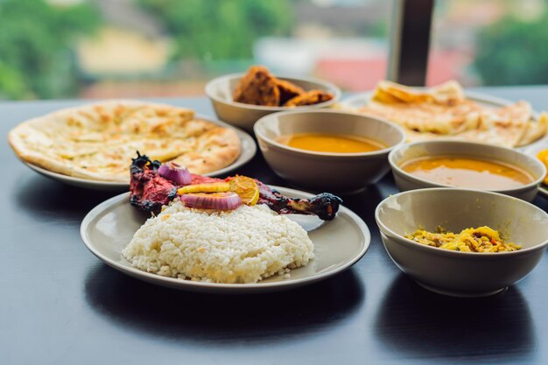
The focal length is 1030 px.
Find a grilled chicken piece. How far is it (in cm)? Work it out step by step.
Location: (166, 191)
Endpoints: (131, 182), (338, 208)
Size in the image = sqrt((338 - 131)^2 + (208 - 182)^2) = 209 px
Real size ≈ 18.3 cm
Distance from the camera = focal length * real size / size in the image = 1030 * 18.3 / 209 = 90.2 cm
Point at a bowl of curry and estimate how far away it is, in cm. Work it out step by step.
Location: (466, 168)
Endpoints: (389, 159), (544, 175)
Size in the image = sqrt((544 - 389)^2 + (175 - 159)^2) = 156 px
Real size ≈ 15.1 cm
Distance from the camera = focal length * real size / size in the image = 1030 * 15.1 / 156 = 99.7 cm
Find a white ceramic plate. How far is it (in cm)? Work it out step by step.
Location: (326, 247)
Endpoints: (82, 239), (363, 252)
Size in the image = sqrt((363 - 82)^2 + (252 - 239)^2) = 281 px
Real size ≈ 23.8 cm
Distance from the camera = focal length * real size / size in the image = 1030 * 23.8 / 281 = 87.2 cm
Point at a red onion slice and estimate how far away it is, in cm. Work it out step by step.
Location: (212, 200)
Endpoints: (180, 199), (241, 201)
Size in the image = sqrt((241 - 180)^2 + (201 - 199)^2) = 61 px
Real size ≈ 5.0 cm
Distance from the camera = focal length * real size / size in the image = 1030 * 5.0 / 61 = 84.4 cm
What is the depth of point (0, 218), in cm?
96.3
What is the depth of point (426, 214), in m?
0.882
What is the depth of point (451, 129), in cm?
118.0
